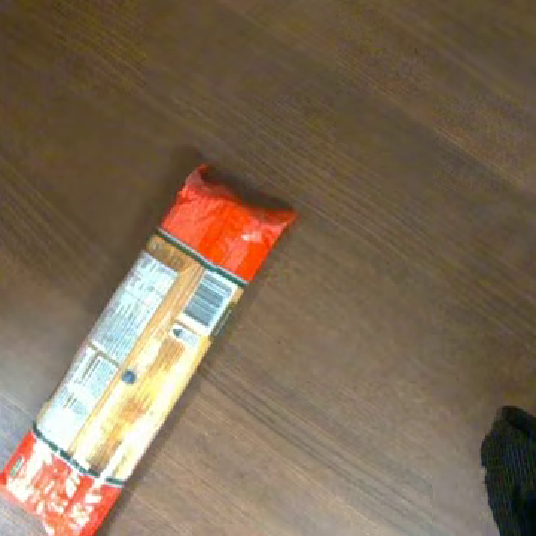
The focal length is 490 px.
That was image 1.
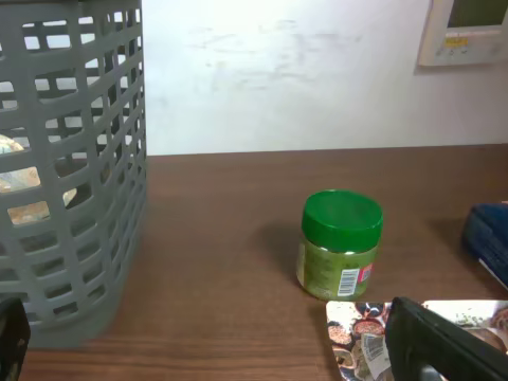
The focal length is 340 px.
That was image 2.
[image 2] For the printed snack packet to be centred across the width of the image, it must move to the left.
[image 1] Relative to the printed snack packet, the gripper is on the right.
